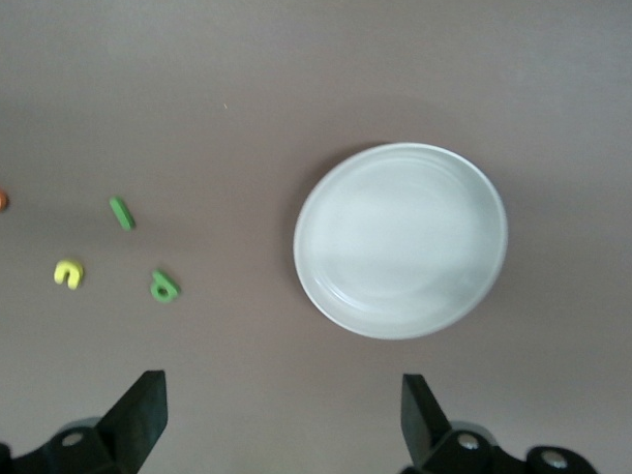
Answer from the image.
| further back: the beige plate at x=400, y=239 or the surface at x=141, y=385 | The beige plate at x=400, y=239 |
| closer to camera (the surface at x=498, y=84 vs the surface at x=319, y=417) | The surface at x=498, y=84 |
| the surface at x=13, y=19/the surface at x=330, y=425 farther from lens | The surface at x=330, y=425 |
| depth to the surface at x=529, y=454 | 3.9 inches |
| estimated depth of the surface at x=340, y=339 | 17.5 inches |
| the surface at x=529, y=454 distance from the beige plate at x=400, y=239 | 12.0 inches |
